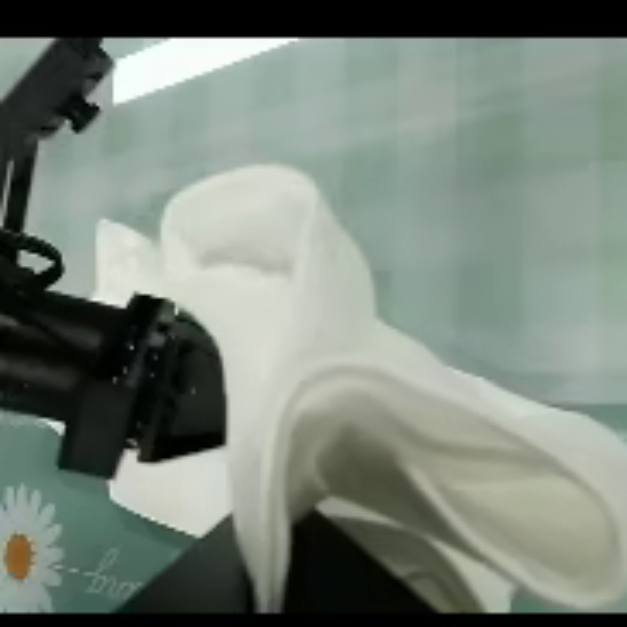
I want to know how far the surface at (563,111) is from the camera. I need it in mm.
426

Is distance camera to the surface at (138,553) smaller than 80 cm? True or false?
true

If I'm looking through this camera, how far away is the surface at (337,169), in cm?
50

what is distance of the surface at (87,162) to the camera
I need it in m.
0.65

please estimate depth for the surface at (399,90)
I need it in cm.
48

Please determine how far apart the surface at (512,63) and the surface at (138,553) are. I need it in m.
0.40

